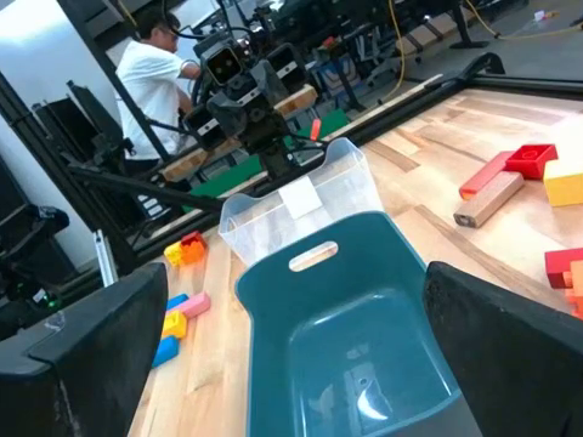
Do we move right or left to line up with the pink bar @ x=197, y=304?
Left

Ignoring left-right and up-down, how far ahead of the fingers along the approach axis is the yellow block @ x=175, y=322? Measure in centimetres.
31.1 centimetres

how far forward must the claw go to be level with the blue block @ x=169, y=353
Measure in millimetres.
273 millimetres

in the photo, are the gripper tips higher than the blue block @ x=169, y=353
Yep

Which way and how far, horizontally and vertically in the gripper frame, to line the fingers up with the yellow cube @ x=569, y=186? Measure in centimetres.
Right: 24.3 centimetres, down: 3.6 centimetres

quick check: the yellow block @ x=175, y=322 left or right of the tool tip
Left

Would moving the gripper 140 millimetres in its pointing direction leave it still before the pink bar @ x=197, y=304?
Yep

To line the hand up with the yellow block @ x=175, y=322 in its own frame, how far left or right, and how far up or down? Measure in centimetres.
Left: 12.2 centimetres, down: 23.6 centimetres

